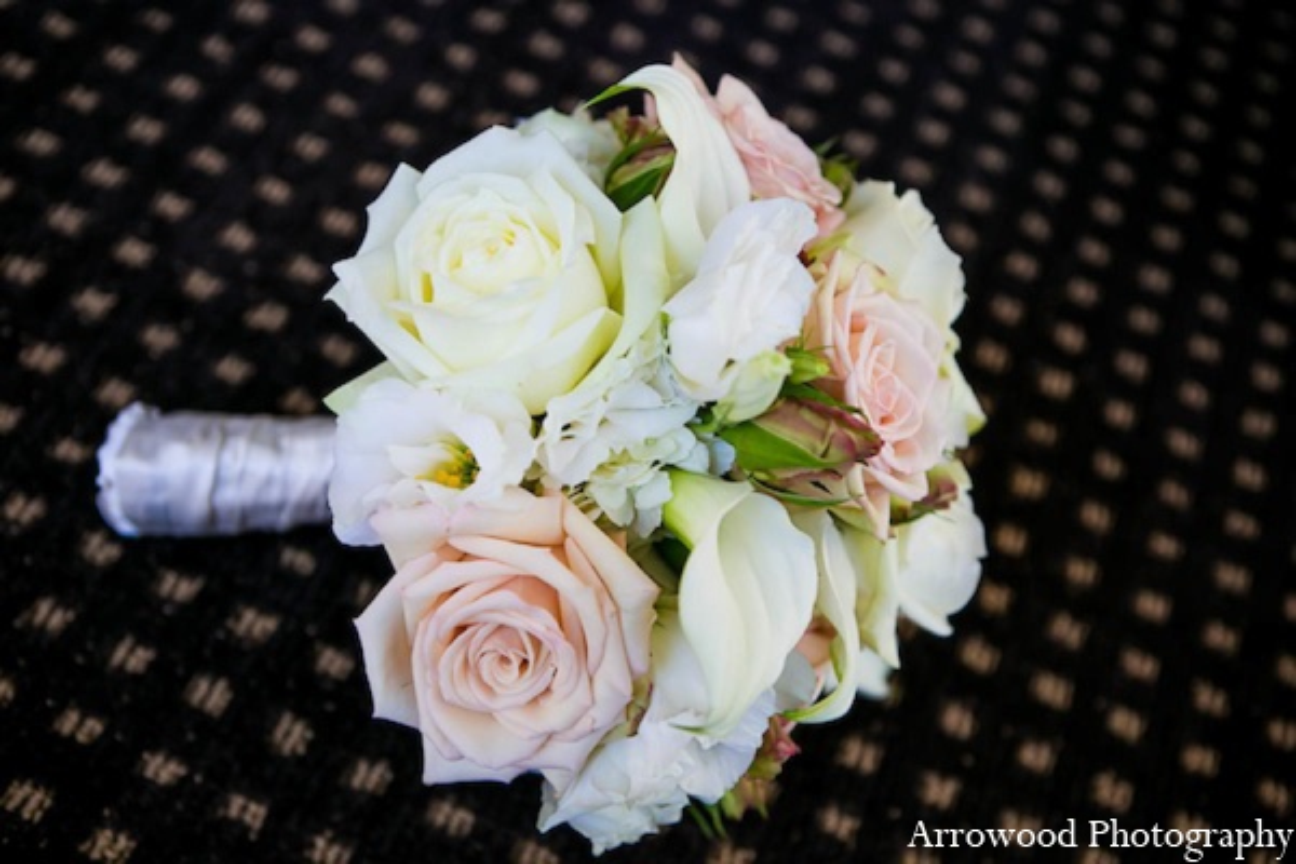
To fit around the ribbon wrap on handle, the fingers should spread 4.4 centimeters.
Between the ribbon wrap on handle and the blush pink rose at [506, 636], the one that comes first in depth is the blush pink rose.
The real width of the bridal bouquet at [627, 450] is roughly 20.5 centimeters.
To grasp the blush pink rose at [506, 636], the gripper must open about 8.5 centimeters.
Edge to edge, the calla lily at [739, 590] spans 3.7 centimeters.
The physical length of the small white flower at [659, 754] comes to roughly 6.7 centimeters.
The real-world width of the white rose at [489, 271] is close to 8.1 centimeters.
